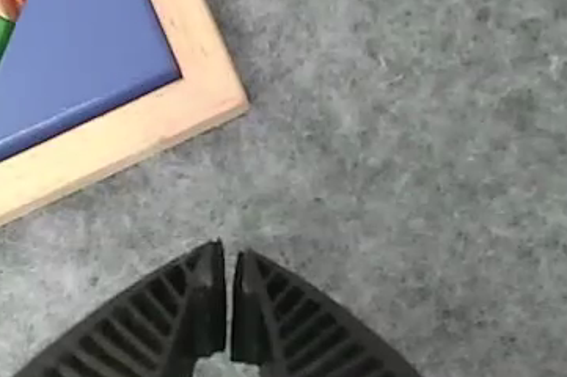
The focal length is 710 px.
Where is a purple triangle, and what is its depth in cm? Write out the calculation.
Location: (76, 35)
Edges: (21, 13), (176, 78)
Size in pixels = sqrt((176 - 21)^2 + (78 - 13)^2) = 168 px
True size ≈ 3.4 cm
Depth = focal length * true size / size in pixels = 710 * 3.4 / 168 = 14.4 cm
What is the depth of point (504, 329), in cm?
13.1
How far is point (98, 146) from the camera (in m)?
0.136
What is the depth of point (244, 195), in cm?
14.0
